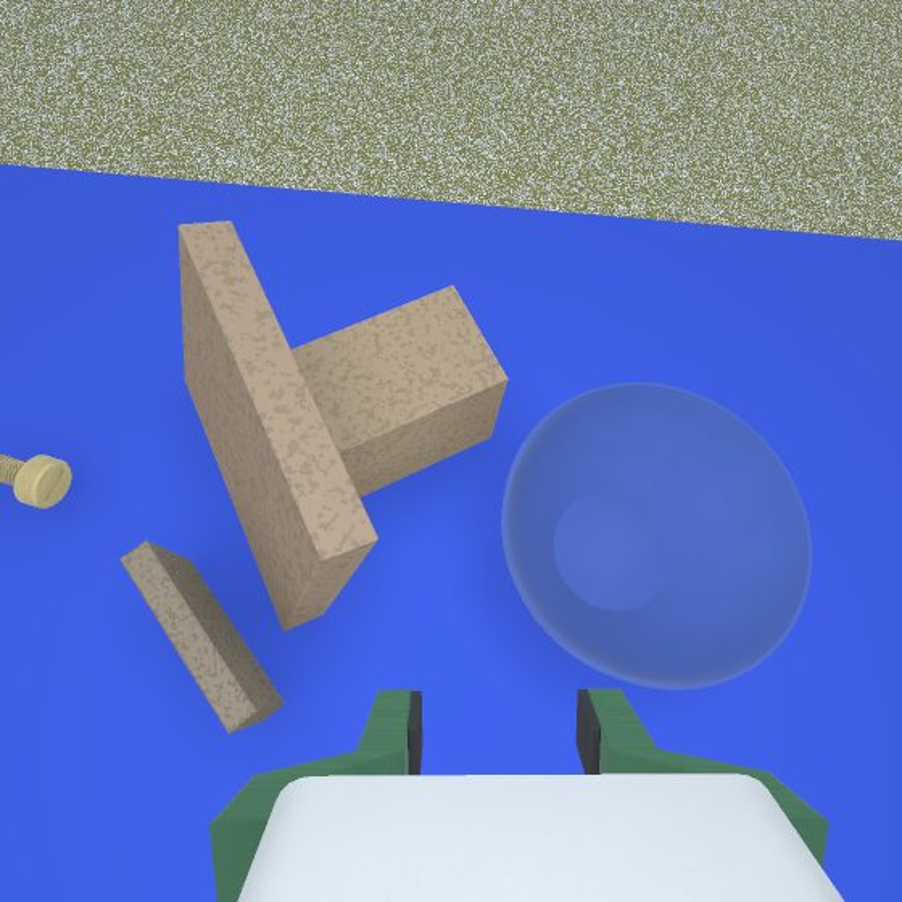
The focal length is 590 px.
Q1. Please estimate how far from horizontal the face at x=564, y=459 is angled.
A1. Approx. 55°.

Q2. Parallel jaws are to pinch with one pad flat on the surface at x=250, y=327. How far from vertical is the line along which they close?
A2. Approx. 20°.

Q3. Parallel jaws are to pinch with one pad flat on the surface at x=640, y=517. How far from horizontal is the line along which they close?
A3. Approx. 90°.

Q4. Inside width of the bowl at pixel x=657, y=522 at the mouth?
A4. Approx. 5 inches.

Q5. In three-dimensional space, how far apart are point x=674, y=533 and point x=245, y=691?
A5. Approx. 8 inches.

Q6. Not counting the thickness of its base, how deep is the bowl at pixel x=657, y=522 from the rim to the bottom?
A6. Approx. 2 inches.

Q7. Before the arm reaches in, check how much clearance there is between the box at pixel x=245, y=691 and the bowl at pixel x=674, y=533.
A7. Approx. 4 inches.

